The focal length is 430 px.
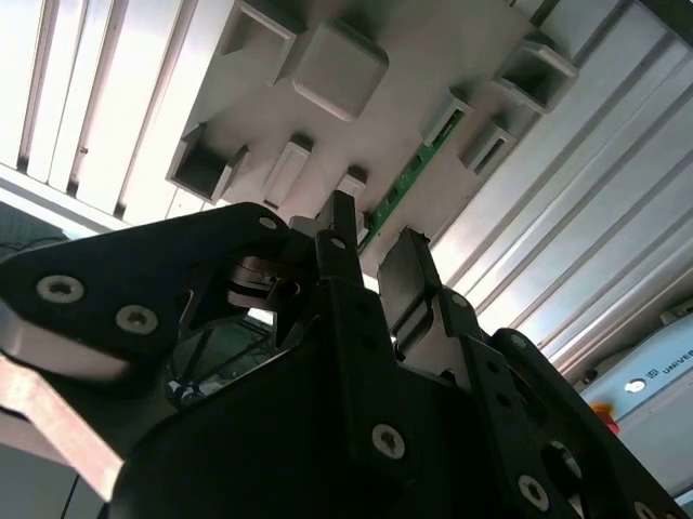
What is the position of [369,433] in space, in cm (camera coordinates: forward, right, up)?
(6.6, 0.4, -2.7)

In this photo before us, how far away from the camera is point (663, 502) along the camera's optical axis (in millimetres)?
87

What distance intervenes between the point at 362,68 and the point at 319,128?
0.498ft

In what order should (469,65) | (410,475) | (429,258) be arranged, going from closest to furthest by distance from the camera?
1. (410,475)
2. (429,258)
3. (469,65)

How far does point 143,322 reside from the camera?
0.236ft

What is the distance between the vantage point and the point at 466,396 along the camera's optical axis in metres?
0.090

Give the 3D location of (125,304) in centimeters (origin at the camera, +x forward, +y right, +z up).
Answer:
(7.2, -3.7, -0.8)

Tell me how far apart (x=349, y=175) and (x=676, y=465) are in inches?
18.36

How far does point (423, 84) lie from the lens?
0.290 meters

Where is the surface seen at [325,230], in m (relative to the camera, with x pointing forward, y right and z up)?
(0.124, -0.006, 0.007)

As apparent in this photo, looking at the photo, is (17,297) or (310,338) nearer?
(17,297)

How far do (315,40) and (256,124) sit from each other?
0.531ft

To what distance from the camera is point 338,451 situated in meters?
0.066

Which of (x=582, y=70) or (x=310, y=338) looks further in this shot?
(x=582, y=70)

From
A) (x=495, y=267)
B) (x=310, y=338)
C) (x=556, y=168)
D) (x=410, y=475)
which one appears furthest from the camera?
(x=495, y=267)

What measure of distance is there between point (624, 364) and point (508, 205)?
185mm

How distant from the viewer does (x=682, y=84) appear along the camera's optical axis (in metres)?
0.288

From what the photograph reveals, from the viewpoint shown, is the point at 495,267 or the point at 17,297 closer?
the point at 17,297

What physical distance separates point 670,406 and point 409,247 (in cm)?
40.9

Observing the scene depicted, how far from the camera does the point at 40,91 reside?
1.020 feet

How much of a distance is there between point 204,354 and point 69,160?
1123 mm

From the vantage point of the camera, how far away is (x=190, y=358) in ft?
4.228

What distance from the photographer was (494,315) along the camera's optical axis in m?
0.398
